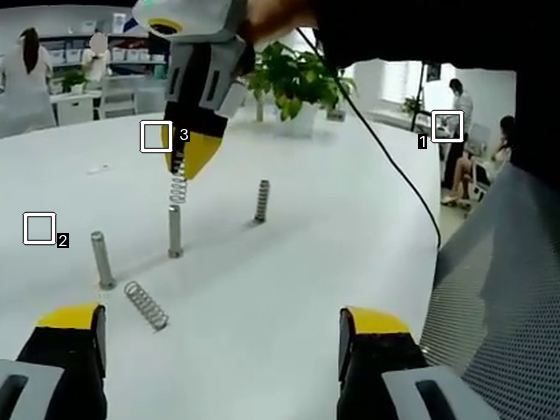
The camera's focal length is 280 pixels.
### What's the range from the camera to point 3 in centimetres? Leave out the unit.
74.0

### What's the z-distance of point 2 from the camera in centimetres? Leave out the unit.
25.4

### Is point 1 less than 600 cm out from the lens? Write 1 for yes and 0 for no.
1

